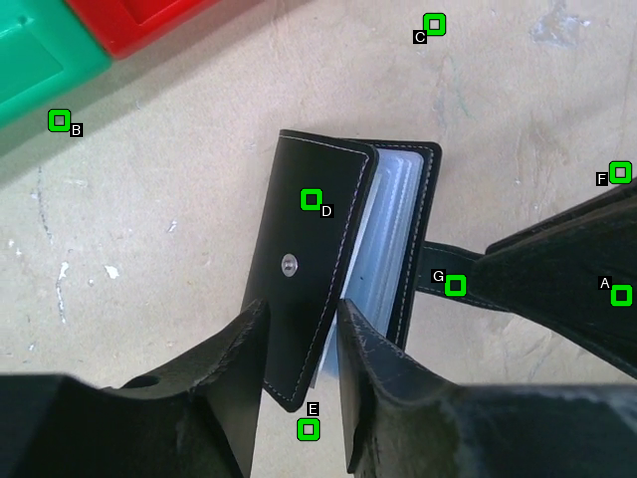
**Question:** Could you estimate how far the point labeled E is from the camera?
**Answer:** Its depth is about 8.7 in.

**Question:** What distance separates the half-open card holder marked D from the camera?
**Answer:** I'd estimate 6.0 in.

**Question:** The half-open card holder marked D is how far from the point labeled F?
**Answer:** Around 8.1 in, point to point.

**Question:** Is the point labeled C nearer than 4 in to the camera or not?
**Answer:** nope

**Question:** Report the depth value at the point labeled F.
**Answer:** That's 9.2 in.

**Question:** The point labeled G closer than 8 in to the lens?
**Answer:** yep

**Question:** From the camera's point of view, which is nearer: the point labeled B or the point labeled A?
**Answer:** That would be the point labeled A.

